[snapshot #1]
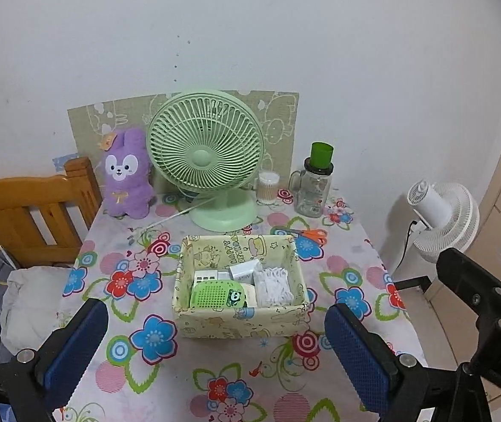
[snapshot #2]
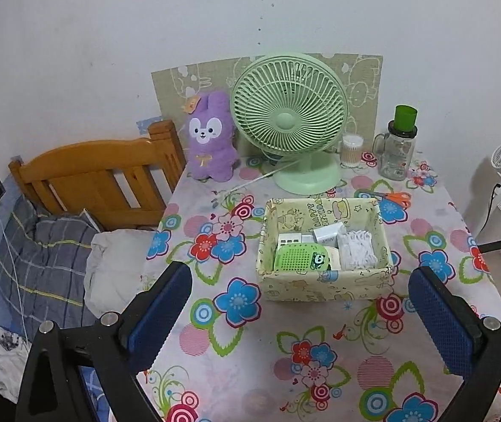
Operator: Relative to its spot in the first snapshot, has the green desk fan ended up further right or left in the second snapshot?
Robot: right
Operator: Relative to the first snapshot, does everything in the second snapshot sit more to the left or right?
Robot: right
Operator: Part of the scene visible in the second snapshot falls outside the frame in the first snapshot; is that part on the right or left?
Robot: left
